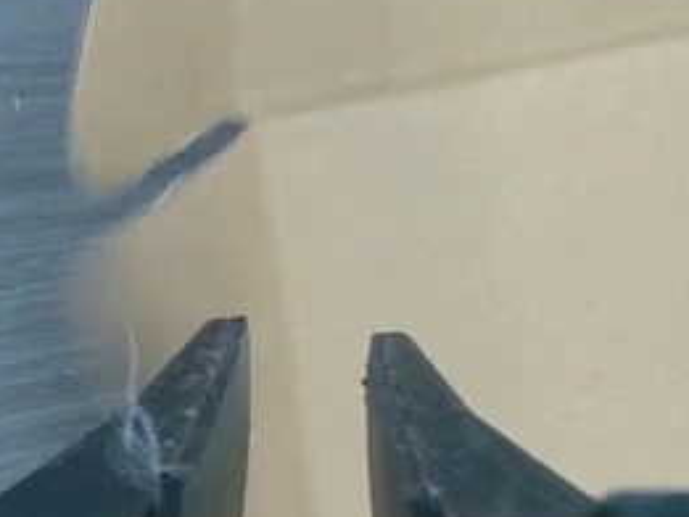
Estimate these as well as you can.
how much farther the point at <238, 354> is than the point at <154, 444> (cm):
3.3
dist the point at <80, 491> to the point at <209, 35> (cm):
13.4
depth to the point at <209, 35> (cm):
20.5
